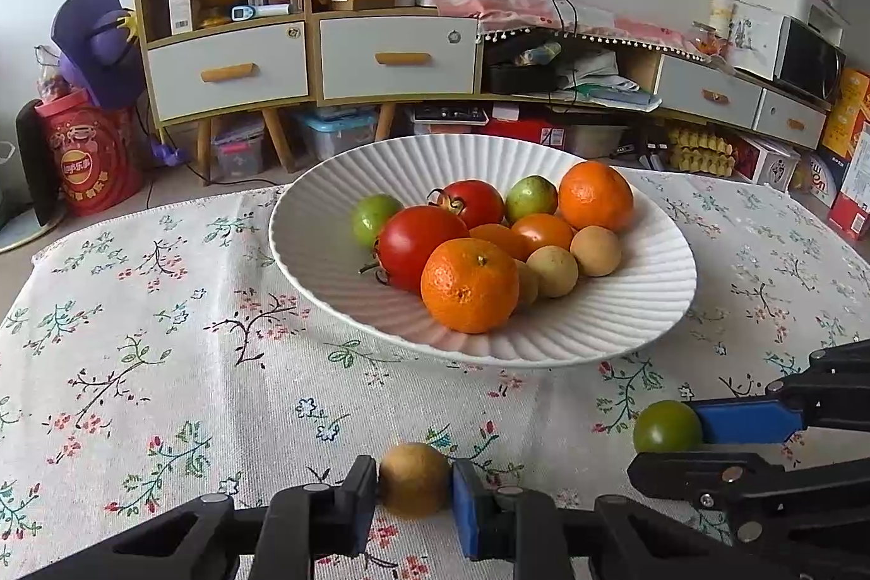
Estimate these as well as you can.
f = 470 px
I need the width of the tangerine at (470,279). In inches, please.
It measures about 1.4 in.
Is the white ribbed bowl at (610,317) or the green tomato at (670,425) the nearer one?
Going with the green tomato.
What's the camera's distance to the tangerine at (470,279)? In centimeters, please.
It's 16.1 cm away.
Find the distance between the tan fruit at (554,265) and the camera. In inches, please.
That's 7.8 in.
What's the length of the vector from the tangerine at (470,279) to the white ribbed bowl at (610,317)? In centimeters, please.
Close to 6.7 cm.
